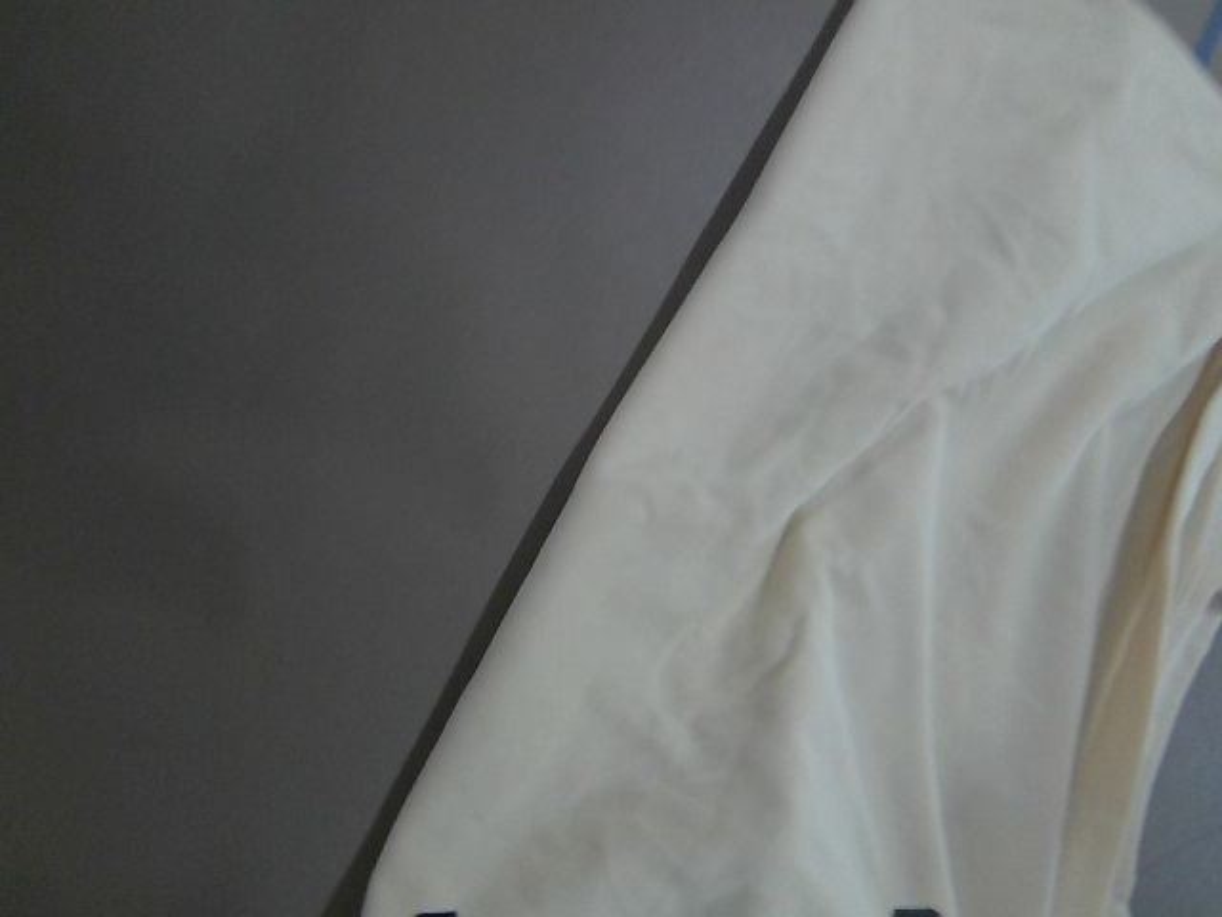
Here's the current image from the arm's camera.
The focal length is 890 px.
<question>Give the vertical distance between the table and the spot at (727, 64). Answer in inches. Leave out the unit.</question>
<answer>0.0</answer>
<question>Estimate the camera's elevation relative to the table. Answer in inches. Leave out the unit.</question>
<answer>7.2</answer>
